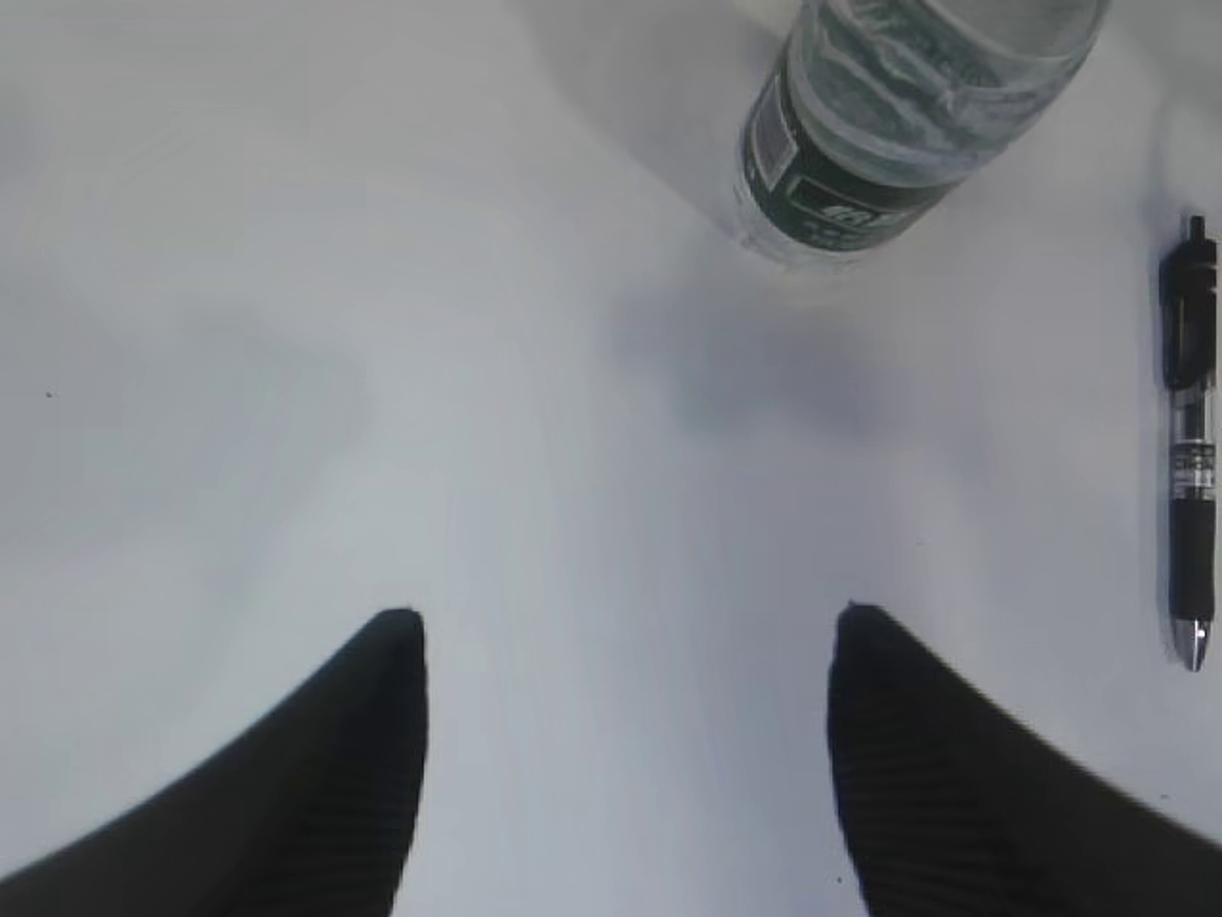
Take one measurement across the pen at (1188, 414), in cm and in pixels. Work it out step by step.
Actual span ≈ 13.2 cm
Edges: (1188, 237), (1188, 667)
Apparent span = 667 - 237 = 430 px
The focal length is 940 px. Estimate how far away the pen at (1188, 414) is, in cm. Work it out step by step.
Distance from the camera = focal length · actual span / apparent span = 940 · 13.2 / 430 = 28.9 cm
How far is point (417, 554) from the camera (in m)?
0.28
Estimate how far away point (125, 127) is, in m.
0.28
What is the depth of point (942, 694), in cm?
9.4
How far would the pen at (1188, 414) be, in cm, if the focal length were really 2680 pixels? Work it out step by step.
Distance from the camera = focal length · actual span / apparent span = 2680 · 13.2 / 430 = 82.3 cm
